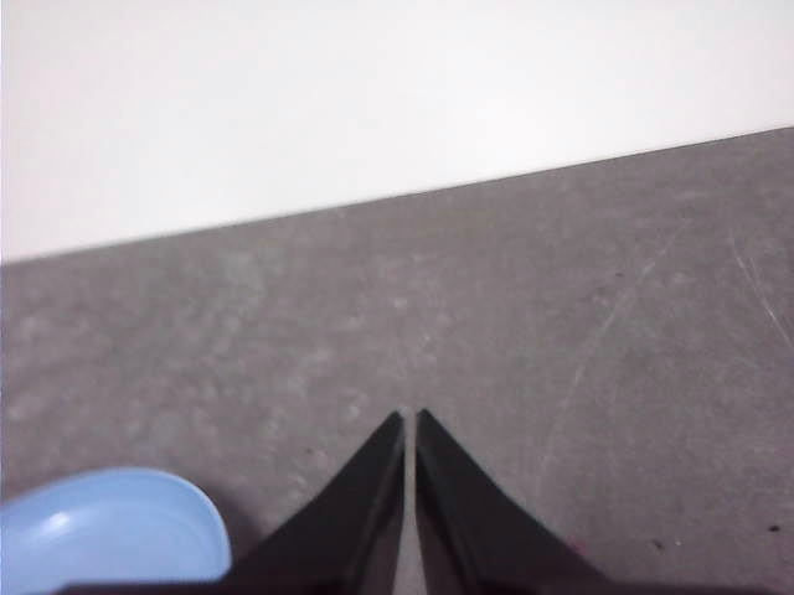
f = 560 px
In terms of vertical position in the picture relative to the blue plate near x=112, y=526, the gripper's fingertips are further up.
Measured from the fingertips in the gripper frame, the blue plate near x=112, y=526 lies 0.170 m left, 0.169 m down and 0.150 m forward.
